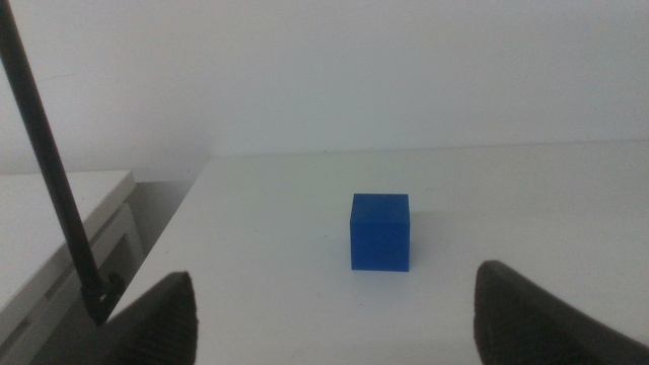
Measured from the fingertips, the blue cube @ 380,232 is 0.274 m away.
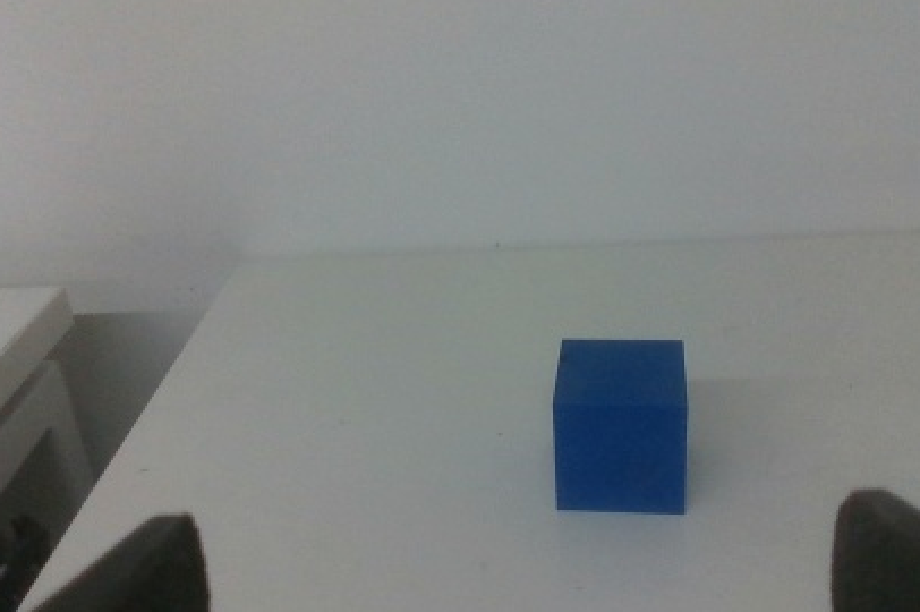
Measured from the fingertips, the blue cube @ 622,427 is 0.273 m away.
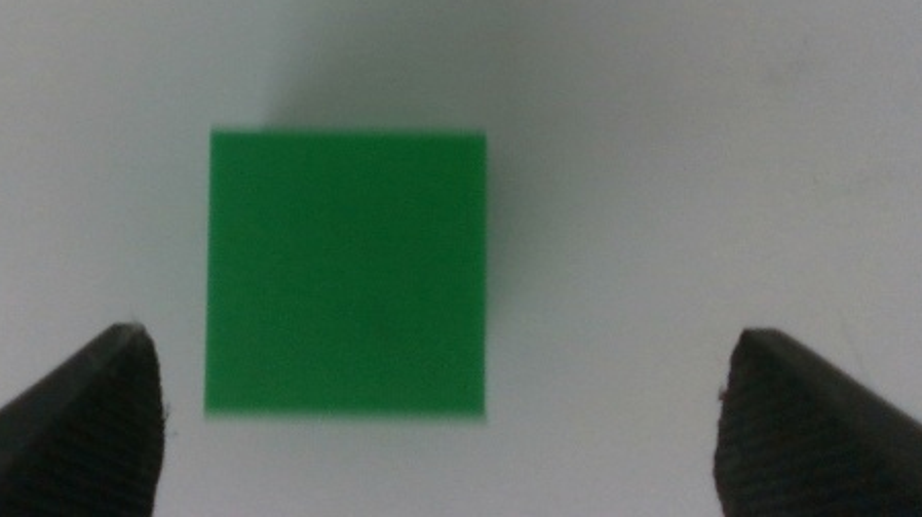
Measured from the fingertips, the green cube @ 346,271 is 0.049 m away.
